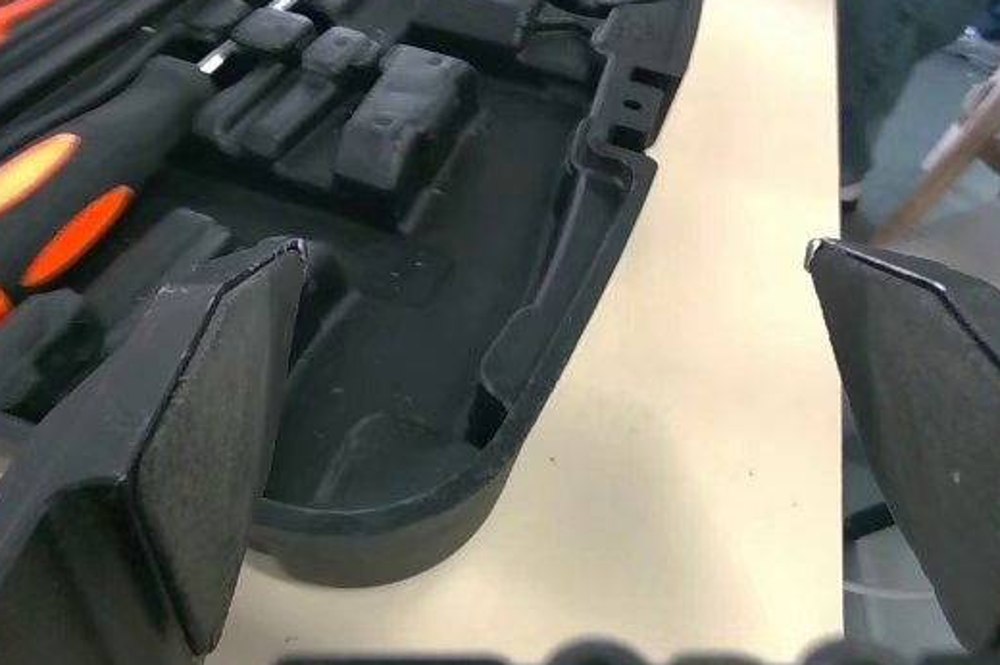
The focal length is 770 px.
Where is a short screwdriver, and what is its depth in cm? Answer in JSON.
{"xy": [27, 225], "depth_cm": 15.2}
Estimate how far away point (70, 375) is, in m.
0.135
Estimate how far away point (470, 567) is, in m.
0.127
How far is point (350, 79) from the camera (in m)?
0.203
